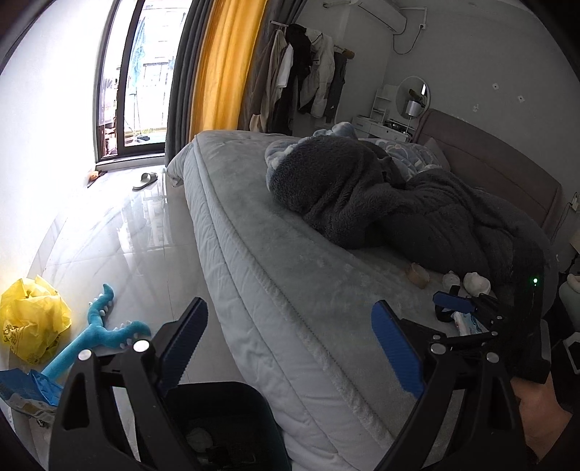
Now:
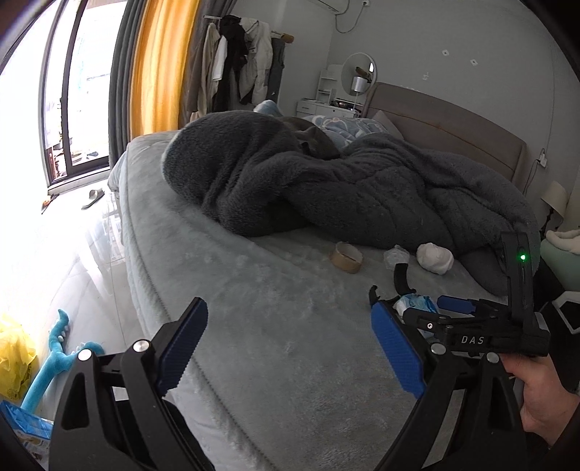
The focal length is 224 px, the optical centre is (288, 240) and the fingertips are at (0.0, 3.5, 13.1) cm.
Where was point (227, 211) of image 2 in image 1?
[336, 225]
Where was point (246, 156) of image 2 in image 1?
[353, 181]
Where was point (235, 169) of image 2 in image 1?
[343, 190]
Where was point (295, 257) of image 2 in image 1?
[383, 269]
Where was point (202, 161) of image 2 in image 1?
[316, 178]
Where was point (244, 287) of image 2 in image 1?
[354, 289]
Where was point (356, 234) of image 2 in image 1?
[425, 258]
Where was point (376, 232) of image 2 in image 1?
[439, 258]
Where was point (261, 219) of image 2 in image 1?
[362, 236]
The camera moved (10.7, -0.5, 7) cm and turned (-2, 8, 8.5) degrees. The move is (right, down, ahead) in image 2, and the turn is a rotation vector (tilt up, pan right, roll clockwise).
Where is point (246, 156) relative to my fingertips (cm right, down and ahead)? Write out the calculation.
In image 1: (353, 181)
Lens distortion: too large to triangulate
Depth by eye ≈ 31.2 cm
Right of the camera ≈ -6.2 cm
Down from the camera ≈ -12.5 cm
Offset = (right, down, depth) - fingertips = (-6.2, -12.5, 31.2) - (0.0, 3.5, 13.1) = (-6.2, -16.0, 18.1) cm
Between the fingers? no
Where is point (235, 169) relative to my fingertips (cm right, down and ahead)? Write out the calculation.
In image 1: (343, 190)
Lens distortion: too large to triangulate
Depth by eye ≈ 31.1 cm
Right of the camera ≈ -7.8 cm
Down from the camera ≈ -10.5 cm
Offset = (right, down, depth) - fingertips = (-7.8, -10.5, 31.1) - (0.0, 3.5, 13.1) = (-7.8, -14.0, 18.0) cm
Between the fingers? no
